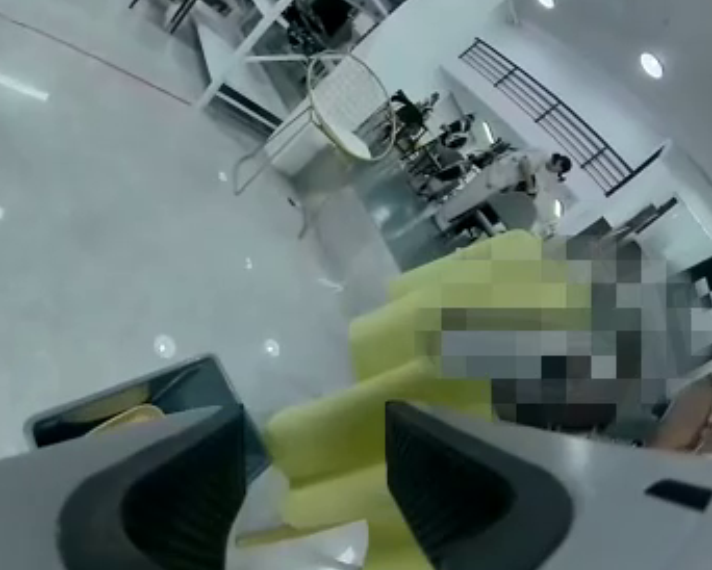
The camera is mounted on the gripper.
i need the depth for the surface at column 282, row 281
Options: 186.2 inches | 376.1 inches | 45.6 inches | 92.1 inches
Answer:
45.6 inches
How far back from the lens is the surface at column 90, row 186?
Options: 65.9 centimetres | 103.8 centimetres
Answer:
65.9 centimetres
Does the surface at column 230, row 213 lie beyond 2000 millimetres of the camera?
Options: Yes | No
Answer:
No
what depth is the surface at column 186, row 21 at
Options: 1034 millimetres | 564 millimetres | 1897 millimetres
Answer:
1897 millimetres
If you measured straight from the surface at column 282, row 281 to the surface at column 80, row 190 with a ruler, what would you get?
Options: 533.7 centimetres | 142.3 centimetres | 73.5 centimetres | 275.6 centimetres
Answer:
73.5 centimetres
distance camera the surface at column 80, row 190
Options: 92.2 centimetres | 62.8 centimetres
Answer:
62.8 centimetres
